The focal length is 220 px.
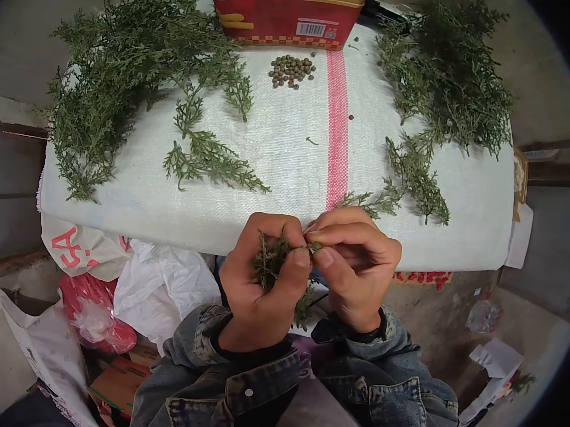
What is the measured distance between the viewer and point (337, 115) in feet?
0.915

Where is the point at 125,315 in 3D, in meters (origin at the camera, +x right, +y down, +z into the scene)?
(-0.567, 0.383, 0.575)

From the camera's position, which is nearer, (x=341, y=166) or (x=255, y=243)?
(x=255, y=243)

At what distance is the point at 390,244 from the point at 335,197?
123mm

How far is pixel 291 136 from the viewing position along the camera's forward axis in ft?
0.910

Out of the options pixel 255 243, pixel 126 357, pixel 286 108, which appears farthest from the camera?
pixel 126 357

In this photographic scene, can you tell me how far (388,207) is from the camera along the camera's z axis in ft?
0.924

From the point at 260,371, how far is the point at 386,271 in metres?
0.142

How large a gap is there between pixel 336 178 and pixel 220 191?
0.154 meters

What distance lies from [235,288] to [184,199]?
0.566 ft

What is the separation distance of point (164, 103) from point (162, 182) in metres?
0.122

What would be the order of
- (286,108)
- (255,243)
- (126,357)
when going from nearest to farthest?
(255,243)
(286,108)
(126,357)

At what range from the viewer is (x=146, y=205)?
0.888 feet

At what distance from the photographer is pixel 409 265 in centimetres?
30.6

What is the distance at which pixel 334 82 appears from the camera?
273 millimetres

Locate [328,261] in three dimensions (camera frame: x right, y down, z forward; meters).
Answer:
(0.032, 0.035, 0.154)

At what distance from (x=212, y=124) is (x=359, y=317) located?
28.4 centimetres

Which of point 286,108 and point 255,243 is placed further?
point 286,108

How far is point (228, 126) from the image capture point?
0.266m

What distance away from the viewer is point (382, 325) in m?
0.229

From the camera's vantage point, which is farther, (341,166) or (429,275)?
(429,275)

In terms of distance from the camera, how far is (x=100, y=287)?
79.7 cm

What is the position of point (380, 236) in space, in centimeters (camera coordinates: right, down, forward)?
(8.2, 2.0, 17.4)
